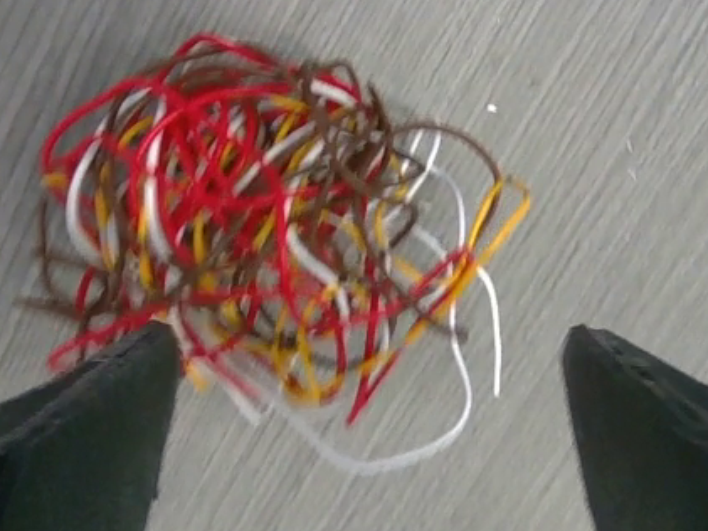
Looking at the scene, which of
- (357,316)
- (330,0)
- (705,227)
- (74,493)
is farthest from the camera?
(705,227)

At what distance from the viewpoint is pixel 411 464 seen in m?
0.248

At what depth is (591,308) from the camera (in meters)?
0.244

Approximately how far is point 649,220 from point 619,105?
42mm

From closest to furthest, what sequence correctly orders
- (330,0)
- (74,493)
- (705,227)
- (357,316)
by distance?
1. (74,493)
2. (330,0)
3. (357,316)
4. (705,227)

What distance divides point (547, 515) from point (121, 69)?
0.693 ft

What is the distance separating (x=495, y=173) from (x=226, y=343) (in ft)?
0.312

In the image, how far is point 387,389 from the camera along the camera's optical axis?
0.236 metres

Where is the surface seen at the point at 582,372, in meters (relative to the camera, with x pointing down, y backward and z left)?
(0.020, -0.137, -0.044)

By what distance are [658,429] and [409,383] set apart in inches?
5.53

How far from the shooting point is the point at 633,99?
22.2 cm

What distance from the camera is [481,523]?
10.37 inches

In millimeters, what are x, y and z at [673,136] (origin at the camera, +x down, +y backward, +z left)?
(-42, -229, -104)

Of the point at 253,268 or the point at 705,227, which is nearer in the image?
the point at 253,268

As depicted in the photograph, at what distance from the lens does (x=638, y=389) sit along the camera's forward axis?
0.354 feet

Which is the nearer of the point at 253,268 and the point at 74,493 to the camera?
the point at 74,493

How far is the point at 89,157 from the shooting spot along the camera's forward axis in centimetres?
18.9

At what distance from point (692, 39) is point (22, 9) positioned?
19.0 cm

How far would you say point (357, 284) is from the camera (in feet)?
0.711

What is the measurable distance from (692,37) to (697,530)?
179 millimetres

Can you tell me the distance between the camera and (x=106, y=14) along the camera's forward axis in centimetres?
18.2

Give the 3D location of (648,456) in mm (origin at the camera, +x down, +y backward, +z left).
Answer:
(28, -104, -43)
